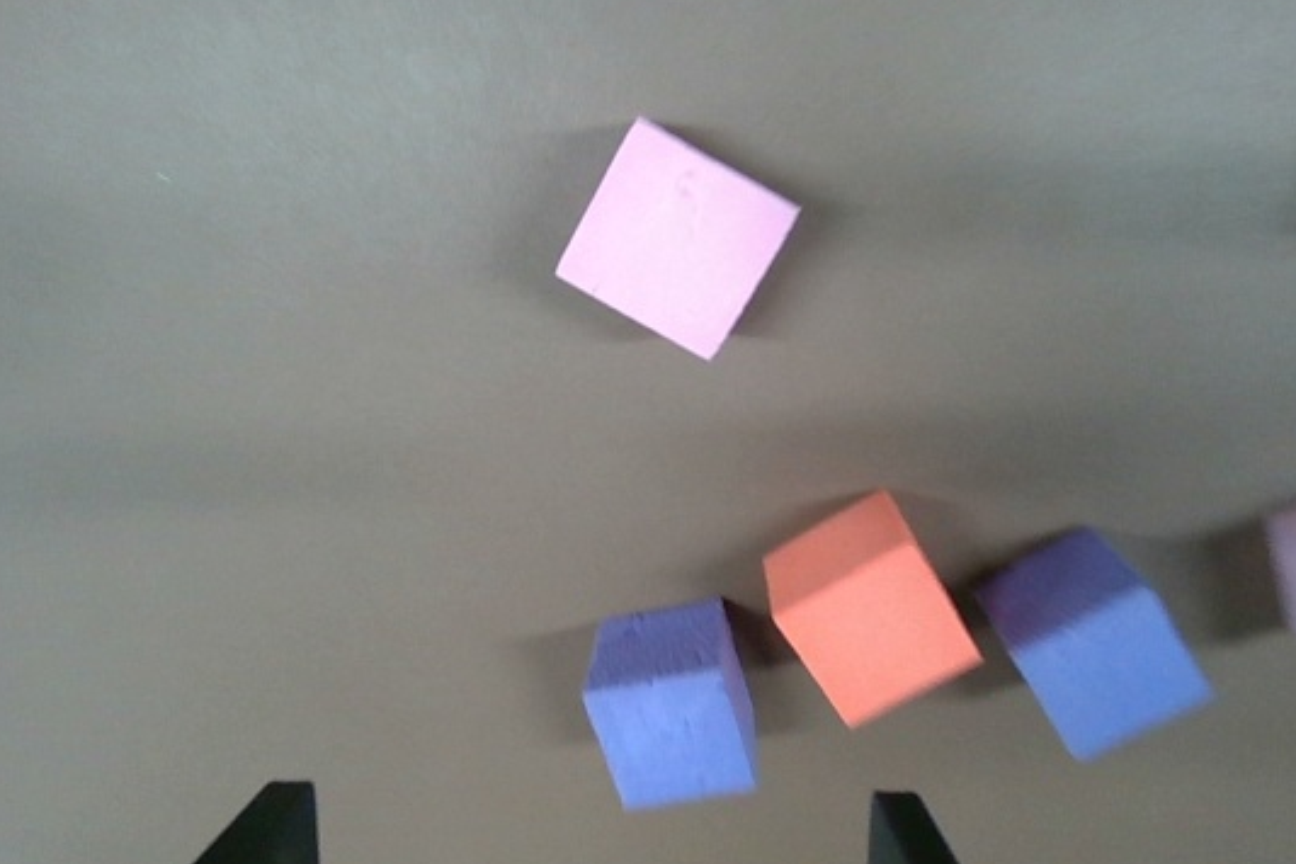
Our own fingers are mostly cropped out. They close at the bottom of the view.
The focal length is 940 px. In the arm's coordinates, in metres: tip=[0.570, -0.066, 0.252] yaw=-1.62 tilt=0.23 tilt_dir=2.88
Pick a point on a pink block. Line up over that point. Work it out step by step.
Pink block: pixel (675, 243)
Where the gripper would land: (657, 441)
Gap right in the picture ≈ 0.011 m
Gap up in the picture ≈ 0.089 m
Picture right, in the arm's axes = (cos(yaw), sin(yaw)) = (cos(-1.62), sin(-1.62)) = (-0.049, -0.999)
Picture up, in the arm's axes = (-sin(yaw), cos(yaw)) = (0.999, -0.049)
Move = gap right × picture right + gap up × picture up = 0.011 × (-0.049, -0.999) + 0.089 × (0.999, -0.049) = (0.088, -0.015) m
Goal = tip + move = (0.570, -0.066) + (0.088, -0.015) = (0.658, -0.081) m
Distance to move = √(0.088² + (-0.015)²) = 0.089 m
Lined up already (within 0.02 m)? 0.089 ≥ 0.02, so no
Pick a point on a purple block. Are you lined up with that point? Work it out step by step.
Purple block: pixel (671, 705)
Where the gripper would land: (657, 441)
Gap right in the picture ≈ 0.007 m
Gap up in the picture ≈ -0.096 m
Picture right, in the arm's axes = (cos(yaw), sin(yaw)) = (cos(-1.62), sin(-1.62)) = (-0.049, -0.999)
Picture up, in the arm's axes = (-sin(yaw), cos(yaw)) = (0.999, -0.049)
Move = gap right × picture right + gap up × picture up = 0.007 × (-0.049, -0.999) + (-0.096) × (0.999, -0.049) = (-0.096, -0.002) m
Goal = tip + move = (0.570, -0.066) + (-0.096, -0.002) = (0.474, -0.068) m
Distance to move = √((-0.096)² + (-0.002)²) = 0.096 m
Lined up (within 0.02 m)? 0.096 ≥ 0.02, so no
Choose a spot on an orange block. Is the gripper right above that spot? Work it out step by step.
Orange block: pixel (865, 607)
Where the gripper would land: (657, 441)
Gap right in the picture ≈ 0.084 m
Gap up in the picture ≈ -0.053 m
Picture right, in the arm's axes = (cos(yaw), sin(yaw)) = (cos(-1.62), sin(-1.62)) = (-0.049, -0.999)
Picture up, in the arm's axes = (-sin(yaw), cos(yaw)) = (0.999, -0.049)
Move = gap right × picture right + gap up × picture up = 0.084 × (-0.049, -0.999) + (-0.053) × (0.999, -0.049) = (-0.057, -0.081) m
Goal = tip + move = (0.570, -0.066) + (-0.057, -0.081) = (0.513, -0.147) m
Distance to move = √((-0.057)² + (-0.081)²) = 0.099 m
Lined up (within 0.02 m)? 0.099 ≥ 0.02, so no
